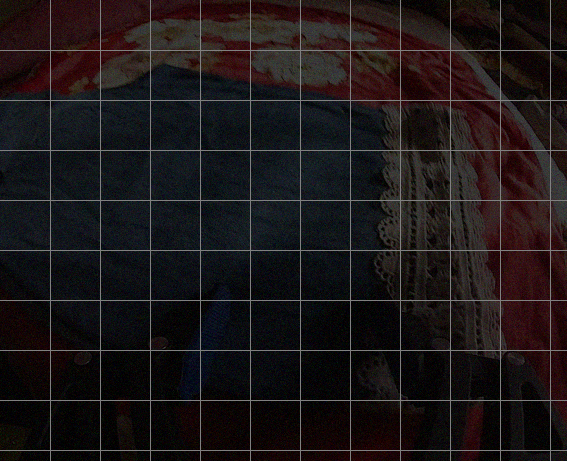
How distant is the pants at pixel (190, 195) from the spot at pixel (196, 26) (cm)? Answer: 39.3 centimetres.
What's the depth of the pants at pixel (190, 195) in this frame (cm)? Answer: 13.6 centimetres.
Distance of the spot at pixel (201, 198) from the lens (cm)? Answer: 13.6 centimetres.
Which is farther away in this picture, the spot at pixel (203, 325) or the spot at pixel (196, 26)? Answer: The spot at pixel (196, 26).
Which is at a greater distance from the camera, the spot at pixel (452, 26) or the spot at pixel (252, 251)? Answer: The spot at pixel (452, 26).
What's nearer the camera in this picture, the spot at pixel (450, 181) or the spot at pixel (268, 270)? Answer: The spot at pixel (268, 270).
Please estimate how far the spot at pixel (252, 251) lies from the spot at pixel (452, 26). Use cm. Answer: 165.9 centimetres.
